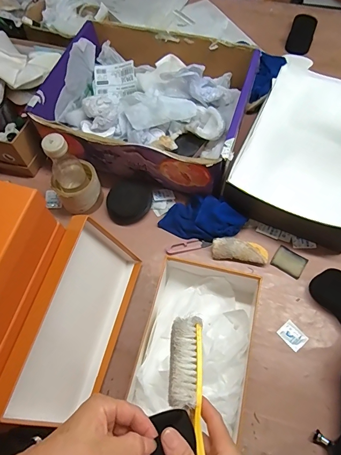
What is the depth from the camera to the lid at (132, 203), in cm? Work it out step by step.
Edge pixels: (106, 202), (152, 202)
Actual span across the line of sight ~ 9.7 cm
Span in pixels = 152 - 106 = 46 px
Focal length ~ 340 px
Depth = focal length * actual span / span in pixels = 340 * 9.7 / 46 = 71.7 cm
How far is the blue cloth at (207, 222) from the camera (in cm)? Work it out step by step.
Edge pixels: (166, 213), (246, 222)
Actual span across the line of sight ~ 16.1 cm
Span in pixels = sqrt((246 - 166)**2 + (222 - 213)**2) = 81 px
Depth = focal length * actual span / span in pixels = 340 * 16.1 / 81 = 67.6 cm
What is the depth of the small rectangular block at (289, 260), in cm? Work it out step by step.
Edge pixels: (274, 253), (303, 270)
Actual span across the line of sight ~ 6.4 cm
Span in pixels = sqrt((303 - 274)**2 + (270 - 253)**2) = 34 px
Depth = focal length * actual span / span in pixels = 340 * 6.4 / 34 = 64.0 cm
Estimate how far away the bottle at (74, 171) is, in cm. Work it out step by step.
Edge pixels: (58, 133), (86, 214)
Actual span across the line of sight ~ 16.5 cm
Span in pixels = sqrt((86 - 58)**2 + (214 - 133)**2) = 86 px
Depth = focal length * actual span / span in pixels = 340 * 16.5 / 86 = 65.2 cm
